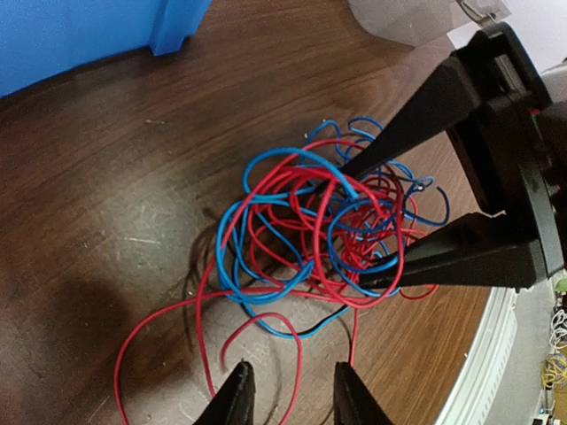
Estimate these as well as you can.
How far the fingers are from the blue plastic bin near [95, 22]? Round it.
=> ~16 centimeters.
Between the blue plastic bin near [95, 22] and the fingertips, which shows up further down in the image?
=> The fingertips.
